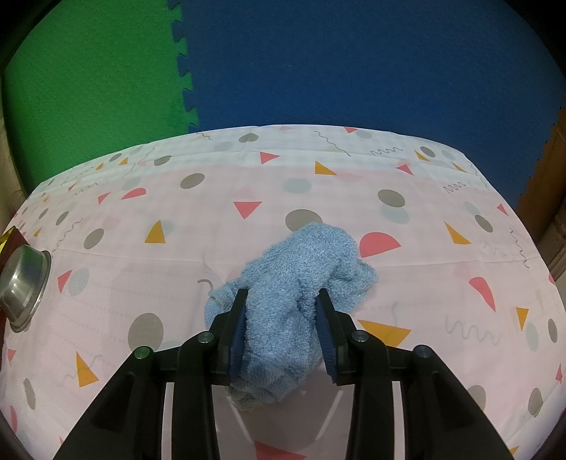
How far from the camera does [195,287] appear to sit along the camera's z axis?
0.466ft

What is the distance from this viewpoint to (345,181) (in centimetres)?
22.7

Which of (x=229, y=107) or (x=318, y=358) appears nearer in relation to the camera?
(x=318, y=358)

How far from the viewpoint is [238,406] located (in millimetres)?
89

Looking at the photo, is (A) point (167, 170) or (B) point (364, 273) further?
(A) point (167, 170)

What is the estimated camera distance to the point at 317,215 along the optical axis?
7.48 inches

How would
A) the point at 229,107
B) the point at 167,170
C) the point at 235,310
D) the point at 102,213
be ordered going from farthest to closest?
1. the point at 229,107
2. the point at 167,170
3. the point at 102,213
4. the point at 235,310

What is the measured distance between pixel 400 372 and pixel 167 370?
0.285ft

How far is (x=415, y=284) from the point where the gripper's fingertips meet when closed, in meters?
0.098

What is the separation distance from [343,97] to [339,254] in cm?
32.9

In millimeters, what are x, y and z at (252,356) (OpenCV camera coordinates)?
(-13, 53, 88)

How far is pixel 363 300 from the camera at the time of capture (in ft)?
0.434

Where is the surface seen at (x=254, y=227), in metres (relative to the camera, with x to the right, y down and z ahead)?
(-0.023, -0.010, 0.181)

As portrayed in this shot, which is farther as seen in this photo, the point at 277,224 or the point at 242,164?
the point at 242,164

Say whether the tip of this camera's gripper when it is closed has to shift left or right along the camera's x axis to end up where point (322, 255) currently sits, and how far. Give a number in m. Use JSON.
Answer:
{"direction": "right", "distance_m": 0.020}

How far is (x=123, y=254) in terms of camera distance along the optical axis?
162 millimetres

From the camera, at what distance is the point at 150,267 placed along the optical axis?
0.153 meters

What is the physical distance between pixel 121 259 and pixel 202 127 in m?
0.306

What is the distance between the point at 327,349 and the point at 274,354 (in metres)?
0.024

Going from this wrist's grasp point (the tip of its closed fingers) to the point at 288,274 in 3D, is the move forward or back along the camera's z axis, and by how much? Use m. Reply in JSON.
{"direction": "back", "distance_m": 0.023}

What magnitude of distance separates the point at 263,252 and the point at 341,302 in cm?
7.1

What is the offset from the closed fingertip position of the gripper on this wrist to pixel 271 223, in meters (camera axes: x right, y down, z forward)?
(-0.011, -0.050, 0.055)

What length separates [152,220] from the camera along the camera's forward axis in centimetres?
19.2

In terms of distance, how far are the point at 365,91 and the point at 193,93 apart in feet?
1.013

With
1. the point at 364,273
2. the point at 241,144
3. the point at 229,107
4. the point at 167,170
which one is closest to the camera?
the point at 364,273

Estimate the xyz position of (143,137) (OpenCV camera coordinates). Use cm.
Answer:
(-29.3, -21.4, 35.3)

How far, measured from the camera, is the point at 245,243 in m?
0.169
